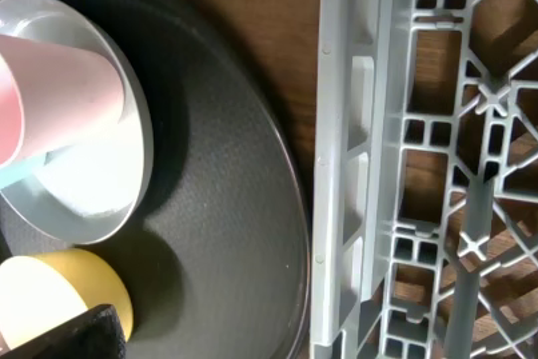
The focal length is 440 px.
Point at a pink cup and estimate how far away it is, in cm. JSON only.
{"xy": [27, 94], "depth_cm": 23.2}
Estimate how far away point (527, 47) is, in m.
0.21
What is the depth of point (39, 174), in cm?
36.8
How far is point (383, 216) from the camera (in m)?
0.22
